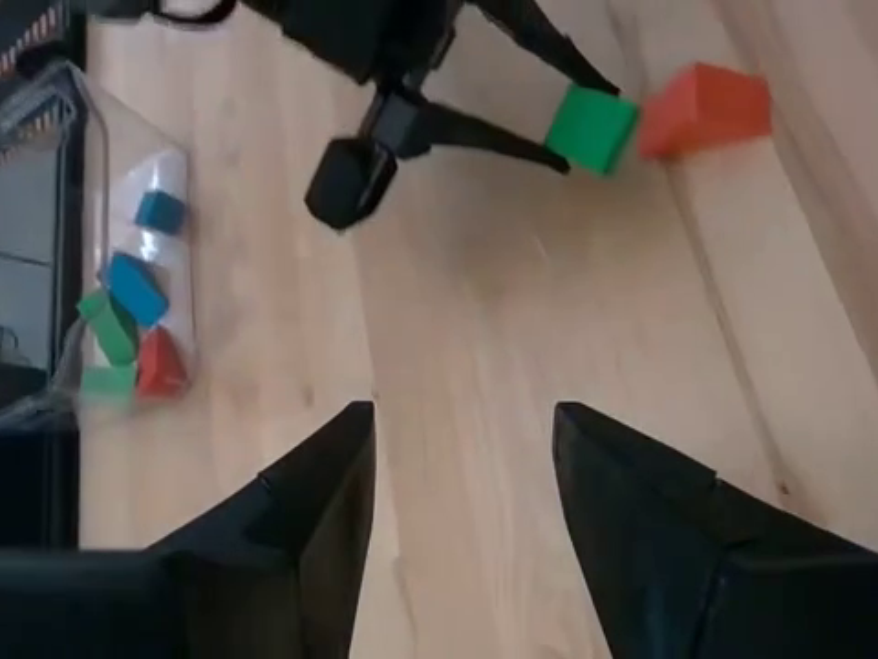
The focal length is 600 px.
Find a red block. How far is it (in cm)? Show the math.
Position in the image: (708, 112)
Edge pixels: (692, 64), (709, 147)
Size in pixels = sqrt((709 - 692)^2 + (147 - 64)^2) = 85 px
True size ≈ 3.8 cm
Depth = focal length * true size / size in pixels = 600 * 3.8 / 85 = 26.8 cm
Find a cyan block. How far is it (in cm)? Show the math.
Position in the image: (128, 277)
Edge pixels: (110, 262), (161, 313)
Size in pixels = sqrt((161 - 110)^2 + (313 - 262)^2) = 72 px
True size ≈ 6.1 cm
Depth = focal length * true size / size in pixels = 600 * 6.1 / 72 = 50.8 cm
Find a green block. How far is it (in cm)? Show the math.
Position in the image: (595, 119)
Edge pixels: (576, 164), (606, 93)
Size in pixels = sqrt((606 - 576)^2 + (164 - 93)^2) = 77 px
True size ≈ 3.1 cm
Depth = focal length * true size / size in pixels = 600 * 3.1 / 77 = 24.2 cm
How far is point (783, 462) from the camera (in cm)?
24.7
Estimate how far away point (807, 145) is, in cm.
26.7
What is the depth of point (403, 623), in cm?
31.8
